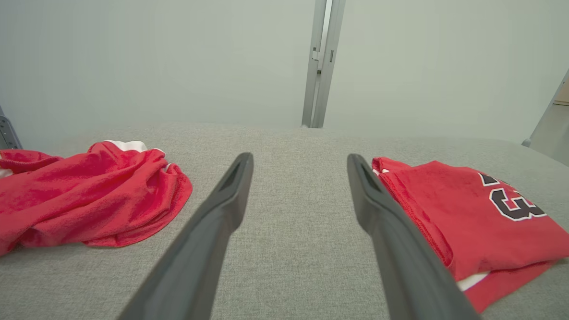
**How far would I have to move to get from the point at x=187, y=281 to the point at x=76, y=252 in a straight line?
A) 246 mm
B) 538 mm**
A)

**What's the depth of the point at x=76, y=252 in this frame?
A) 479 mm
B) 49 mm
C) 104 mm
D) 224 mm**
D)

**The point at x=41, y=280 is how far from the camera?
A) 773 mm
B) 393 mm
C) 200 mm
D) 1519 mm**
C)

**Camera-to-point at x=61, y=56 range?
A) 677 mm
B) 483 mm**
A)

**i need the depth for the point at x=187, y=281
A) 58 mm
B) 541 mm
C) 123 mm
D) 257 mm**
A)

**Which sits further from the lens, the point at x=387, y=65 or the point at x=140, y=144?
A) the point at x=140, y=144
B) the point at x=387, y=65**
B)

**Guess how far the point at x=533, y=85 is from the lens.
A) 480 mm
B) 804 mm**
B)

